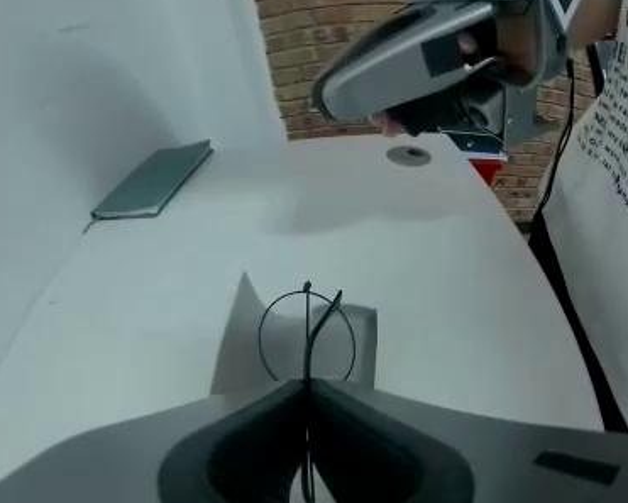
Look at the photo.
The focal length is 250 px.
Operator: Let me know the depth of the spot at (447, 249). Don't use digits.
Robot: Twenty-five centimetres
Operator: Estimate how far from the lens the spot at (207, 53) is. Don't use digits.
Robot: Sixty centimetres
Operator: Depth of the spot at (359, 87) from the viewer? Don't use digits.
Robot: Twelve centimetres
